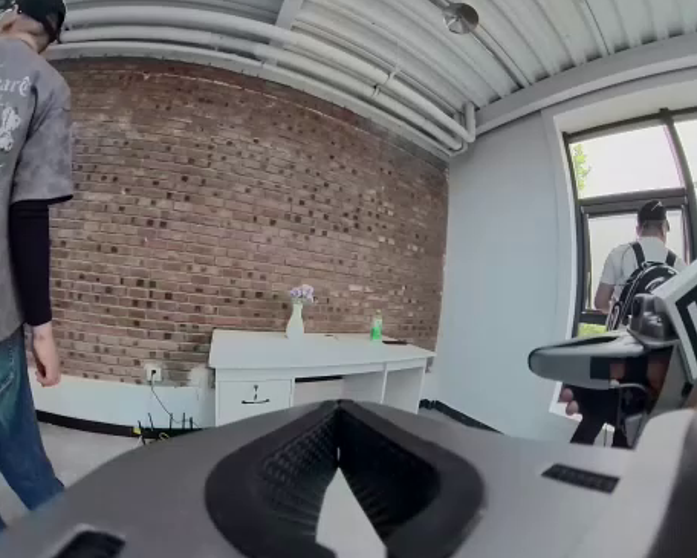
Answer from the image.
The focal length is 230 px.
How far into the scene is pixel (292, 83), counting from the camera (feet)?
4.7
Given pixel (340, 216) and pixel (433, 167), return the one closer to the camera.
pixel (340, 216)
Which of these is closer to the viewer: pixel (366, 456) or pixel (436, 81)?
pixel (366, 456)
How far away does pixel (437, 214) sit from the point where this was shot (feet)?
7.2
